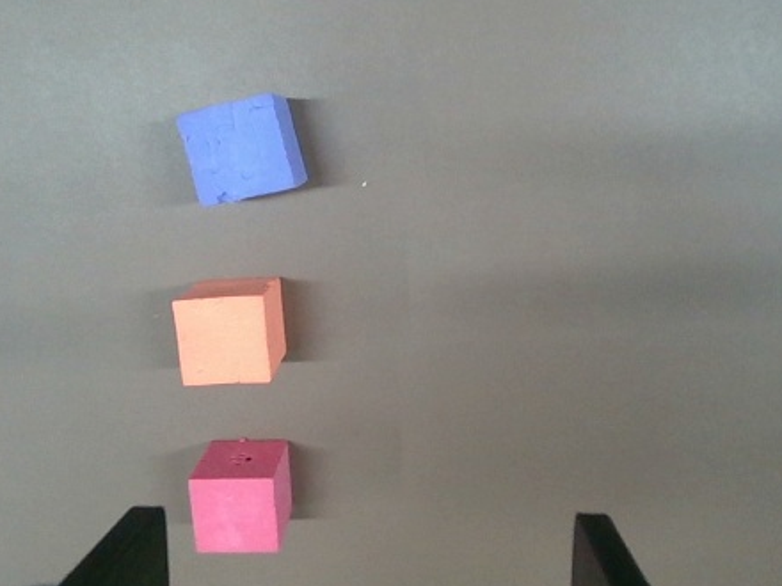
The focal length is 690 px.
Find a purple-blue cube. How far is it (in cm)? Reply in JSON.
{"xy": [244, 150], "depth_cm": 42.8}
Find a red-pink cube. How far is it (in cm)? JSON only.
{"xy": [239, 498], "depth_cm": 48.3}
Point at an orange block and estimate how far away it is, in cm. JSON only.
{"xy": [228, 336], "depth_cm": 45.0}
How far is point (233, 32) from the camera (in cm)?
46.6
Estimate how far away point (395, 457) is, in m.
0.541
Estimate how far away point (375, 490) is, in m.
0.548
